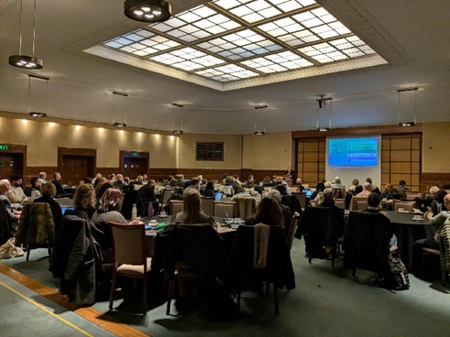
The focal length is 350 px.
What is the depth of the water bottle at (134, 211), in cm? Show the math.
Endpoints: (134, 203), (134, 219)
Physical size ≈ 36.0 cm
Size in the image = 219 − 203 = 16 px
Distance = focal length × physical size / size in the image = 350 × 36.0 / 16 = 787.5 cm
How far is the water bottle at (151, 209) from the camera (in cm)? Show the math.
Endpoints: (150, 201), (150, 217)
Physical size ≈ 24.1 cm
Size in the image = 217 − 201 = 16 px
Distance = focal length × physical size / size in the image = 350 × 24.1 / 16 = 527.2 cm
